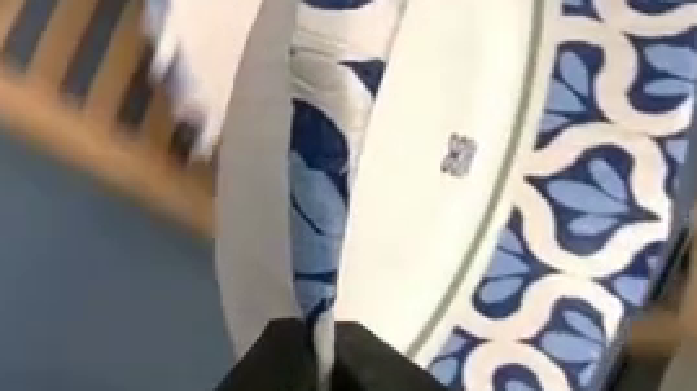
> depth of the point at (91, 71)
Looks like 32.9 cm.
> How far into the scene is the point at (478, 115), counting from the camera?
The camera is 18.7 cm from the point at (478, 115).
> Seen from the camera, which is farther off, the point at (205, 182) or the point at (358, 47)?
It would be the point at (205, 182).
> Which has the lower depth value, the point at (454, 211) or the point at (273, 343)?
The point at (273, 343), it seems.
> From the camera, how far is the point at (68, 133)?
Roughly 31.2 cm.
